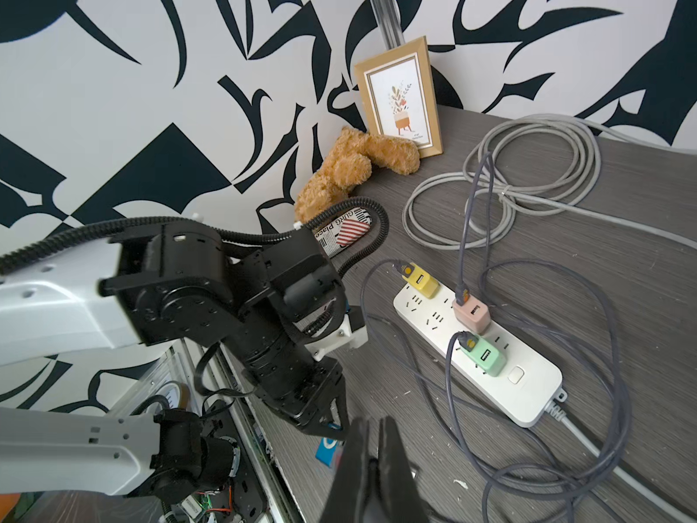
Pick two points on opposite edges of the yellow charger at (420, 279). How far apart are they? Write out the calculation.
True span ≈ 5.9 cm
Edges: (403, 265), (435, 292)
Span in pixels = √((435 − 403)² + (292 − 265)²) = 42 px
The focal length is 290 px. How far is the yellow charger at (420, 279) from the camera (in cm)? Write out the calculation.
Depth = focal length × true span ÷ span in pixels = 290 × 5.9 ÷ 42 = 40.7 cm
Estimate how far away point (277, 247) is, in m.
0.266
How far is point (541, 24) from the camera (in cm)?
46.0
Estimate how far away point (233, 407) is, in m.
0.508
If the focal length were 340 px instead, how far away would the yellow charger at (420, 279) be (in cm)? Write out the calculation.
Depth = focal length × true span ÷ span in pixels = 340 × 5.9 ÷ 42 = 47.8 cm
